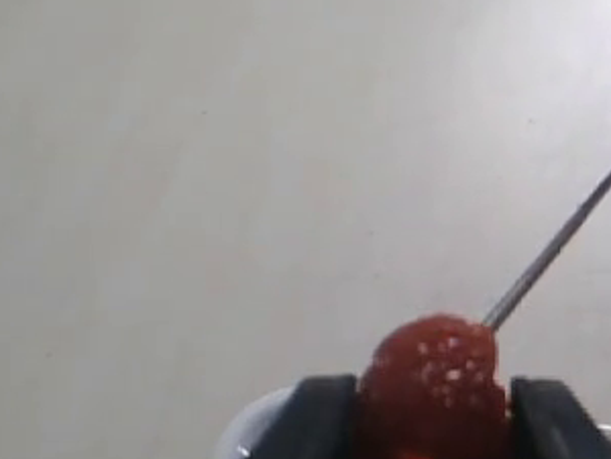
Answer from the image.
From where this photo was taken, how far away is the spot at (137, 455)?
0.356 metres

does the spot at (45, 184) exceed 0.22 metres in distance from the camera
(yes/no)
yes

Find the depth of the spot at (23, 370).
0.386 metres

